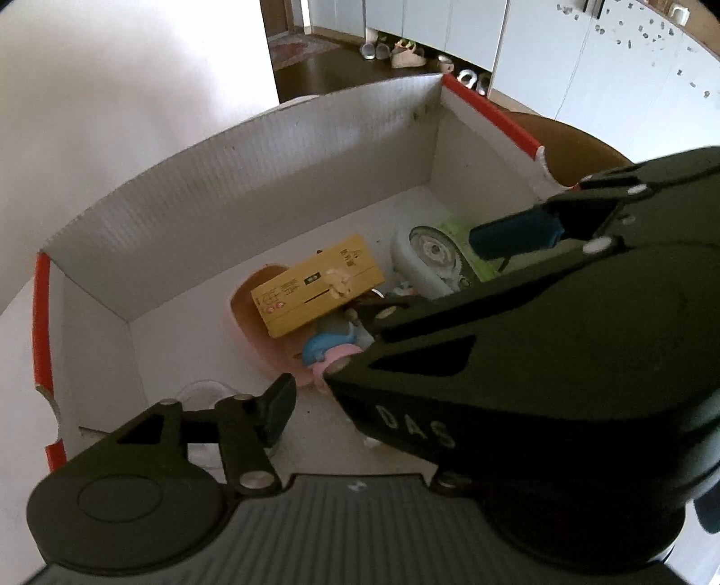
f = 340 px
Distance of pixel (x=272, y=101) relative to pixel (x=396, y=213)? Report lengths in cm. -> 102.9 cm
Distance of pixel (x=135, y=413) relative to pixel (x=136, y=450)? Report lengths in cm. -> 14.2 cm
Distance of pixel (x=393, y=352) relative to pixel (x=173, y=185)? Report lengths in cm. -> 15.7 cm
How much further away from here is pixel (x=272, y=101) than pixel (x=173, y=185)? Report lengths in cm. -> 84.7 cm
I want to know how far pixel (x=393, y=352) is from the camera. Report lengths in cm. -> 6.9 cm
